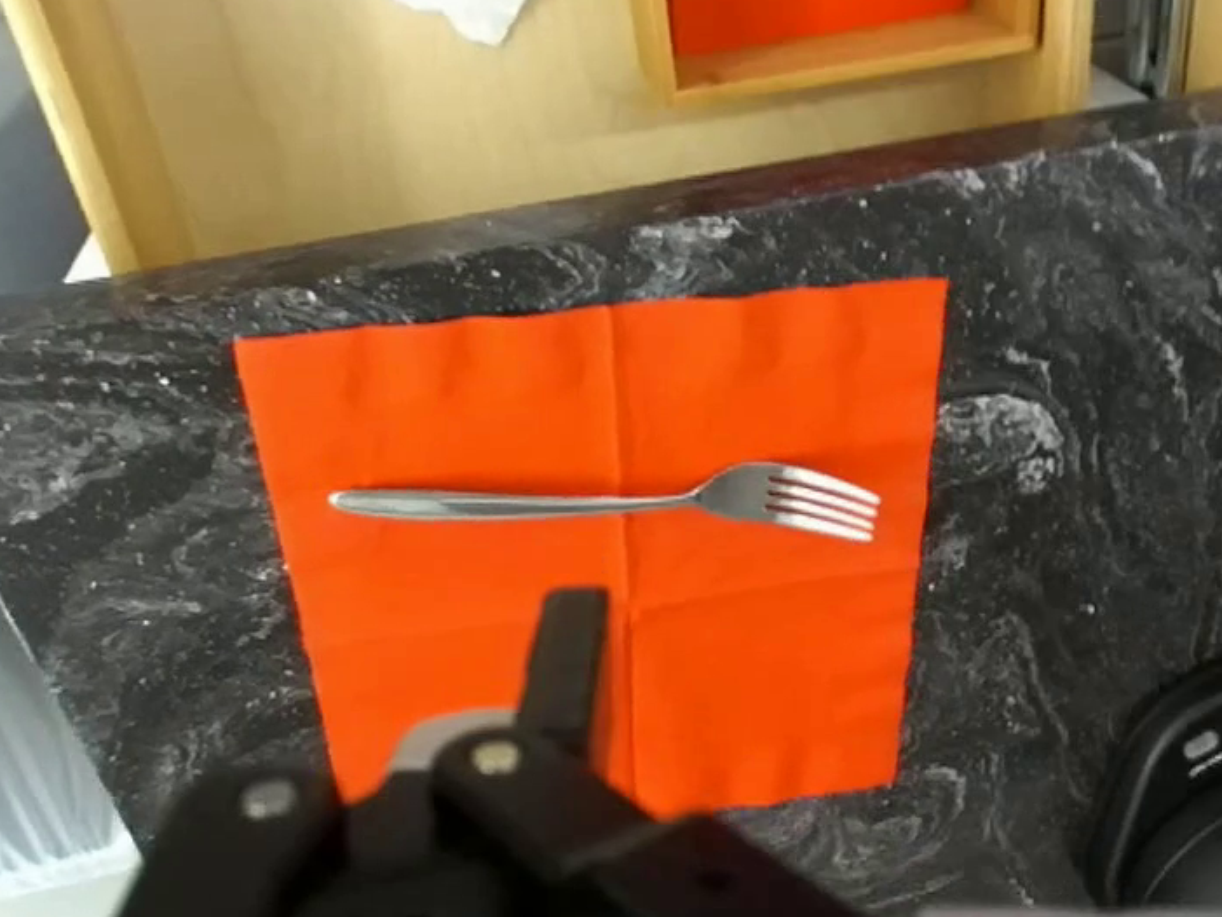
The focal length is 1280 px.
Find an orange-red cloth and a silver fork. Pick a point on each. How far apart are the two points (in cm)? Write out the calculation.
Orange-red cloth: at (593, 401), depth ≈ 45.1 cm
Silver fork: at (771, 492), depth ≈ 48.6 cm
Offset in the image plane ≈ 7.1 cm
Depth offset = 48.6 - 45.1 = 3.5 cm
Distance = sqrt(offset in the image plane^2 + depth offset^2) = sqrt(7.1^2 + 3.5^2) = 7.9 cm
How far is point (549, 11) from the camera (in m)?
0.52
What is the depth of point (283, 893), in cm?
9.6
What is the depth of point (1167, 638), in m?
0.58
